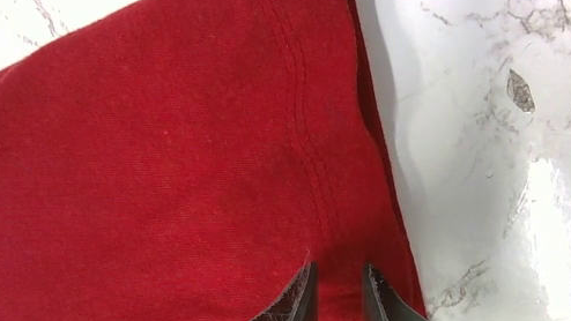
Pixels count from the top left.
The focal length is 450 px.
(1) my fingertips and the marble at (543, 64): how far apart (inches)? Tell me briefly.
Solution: I'd put it at 3.5 inches.
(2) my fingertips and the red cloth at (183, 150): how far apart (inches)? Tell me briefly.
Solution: I'd put it at 2.8 inches.
